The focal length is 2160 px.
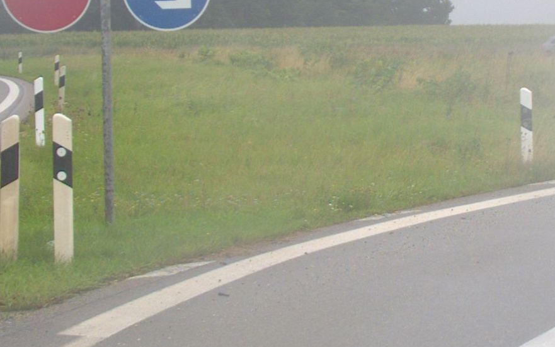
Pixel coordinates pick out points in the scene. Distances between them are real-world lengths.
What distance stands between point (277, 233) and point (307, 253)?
1354mm

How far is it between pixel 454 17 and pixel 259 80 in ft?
5.47

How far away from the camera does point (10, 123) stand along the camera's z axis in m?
17.4

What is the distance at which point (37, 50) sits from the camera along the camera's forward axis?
58.1 feet

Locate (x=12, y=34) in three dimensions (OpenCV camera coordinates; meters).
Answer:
(-2.13, -1.11, 17.42)

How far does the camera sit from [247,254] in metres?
15.5

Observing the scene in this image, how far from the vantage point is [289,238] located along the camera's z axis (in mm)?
17360

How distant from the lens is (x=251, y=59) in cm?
1758

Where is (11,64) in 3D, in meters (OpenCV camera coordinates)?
(-2.13, -0.87, 17.43)

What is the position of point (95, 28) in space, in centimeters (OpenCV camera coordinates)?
(-147, -117, 1753)

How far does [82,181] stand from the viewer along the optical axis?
1469 cm

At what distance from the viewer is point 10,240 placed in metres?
17.5

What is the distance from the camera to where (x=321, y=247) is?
16.3 metres

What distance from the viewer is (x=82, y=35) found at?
1755 cm
